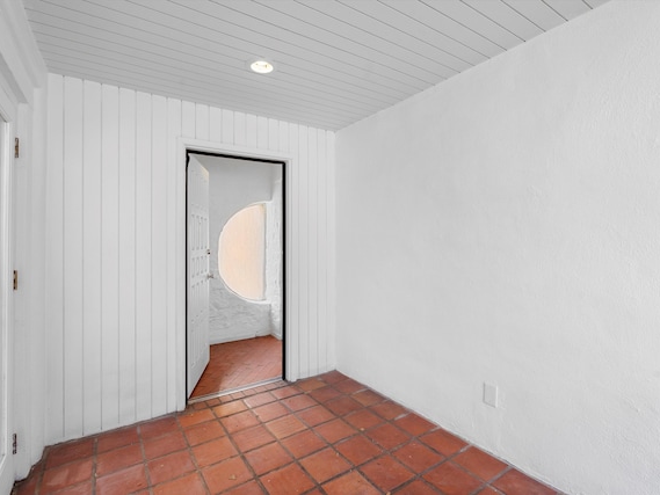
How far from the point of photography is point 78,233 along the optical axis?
233 centimetres

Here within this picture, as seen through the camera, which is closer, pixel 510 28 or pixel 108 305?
pixel 510 28

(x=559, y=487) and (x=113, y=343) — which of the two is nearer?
(x=559, y=487)

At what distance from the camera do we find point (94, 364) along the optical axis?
238 cm

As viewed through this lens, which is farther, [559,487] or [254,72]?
[254,72]

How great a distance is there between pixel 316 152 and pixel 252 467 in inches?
102

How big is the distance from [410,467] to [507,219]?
1535 millimetres

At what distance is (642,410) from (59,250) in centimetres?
327

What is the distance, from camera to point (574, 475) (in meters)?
1.78

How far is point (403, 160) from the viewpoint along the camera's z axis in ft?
9.00

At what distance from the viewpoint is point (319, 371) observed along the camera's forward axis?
3436 mm

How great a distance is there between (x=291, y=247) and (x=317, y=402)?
4.39 feet

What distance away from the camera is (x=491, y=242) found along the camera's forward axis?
2.14 meters

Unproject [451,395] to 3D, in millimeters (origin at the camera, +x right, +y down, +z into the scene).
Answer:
(820, 999, 2387)

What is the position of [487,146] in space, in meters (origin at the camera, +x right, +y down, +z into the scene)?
(0.96, -0.61, 2.15)

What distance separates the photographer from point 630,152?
5.20ft

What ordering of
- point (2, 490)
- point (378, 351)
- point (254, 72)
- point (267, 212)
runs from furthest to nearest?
point (267, 212)
point (378, 351)
point (254, 72)
point (2, 490)

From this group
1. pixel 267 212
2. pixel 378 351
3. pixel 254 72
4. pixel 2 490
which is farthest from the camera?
pixel 267 212

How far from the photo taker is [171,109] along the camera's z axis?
2619 millimetres

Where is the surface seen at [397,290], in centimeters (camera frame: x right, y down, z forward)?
(53, 34, 281)

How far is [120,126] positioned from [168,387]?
6.25 ft

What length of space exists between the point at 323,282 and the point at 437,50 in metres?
2.16

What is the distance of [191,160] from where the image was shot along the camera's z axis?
9.76 ft
